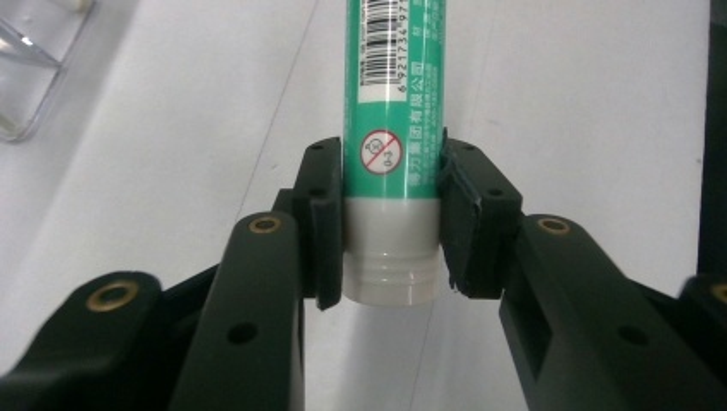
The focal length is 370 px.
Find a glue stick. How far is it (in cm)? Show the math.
Pixel: (395, 36)
Opposite edges: (345, 151), (438, 153)
Apparent size = √((438 − 345)² + (153 − 151)²) = 93 px
Physical size ≈ 2.0 cm
Depth = focal length × physical size / apparent size = 370 × 2.0 / 93 = 8.0 cm
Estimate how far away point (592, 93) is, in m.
0.179
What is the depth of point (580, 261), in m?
0.061
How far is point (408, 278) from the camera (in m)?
0.077
